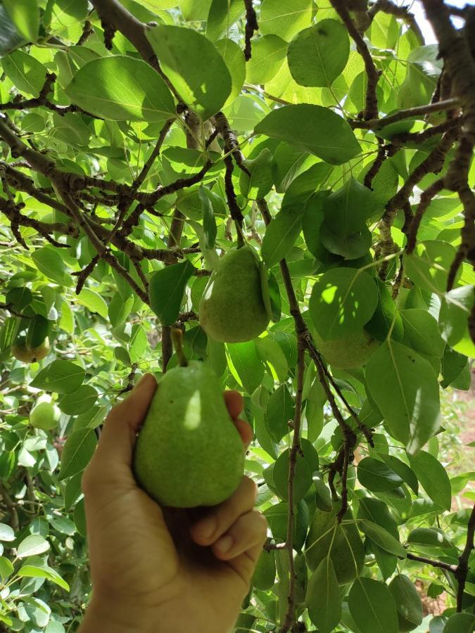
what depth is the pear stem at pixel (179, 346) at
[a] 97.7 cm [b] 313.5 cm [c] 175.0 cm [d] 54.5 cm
d
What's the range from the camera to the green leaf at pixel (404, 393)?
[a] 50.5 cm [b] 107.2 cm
a
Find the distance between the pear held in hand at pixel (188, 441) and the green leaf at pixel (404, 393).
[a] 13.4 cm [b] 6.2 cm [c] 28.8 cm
a
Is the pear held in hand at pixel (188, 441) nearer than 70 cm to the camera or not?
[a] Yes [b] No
a
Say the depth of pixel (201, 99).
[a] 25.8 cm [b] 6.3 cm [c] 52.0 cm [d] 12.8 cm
c
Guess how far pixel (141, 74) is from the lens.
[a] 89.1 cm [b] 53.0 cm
b
